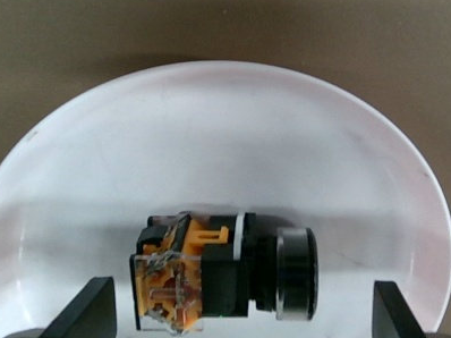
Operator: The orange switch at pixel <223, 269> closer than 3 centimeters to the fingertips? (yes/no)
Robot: yes
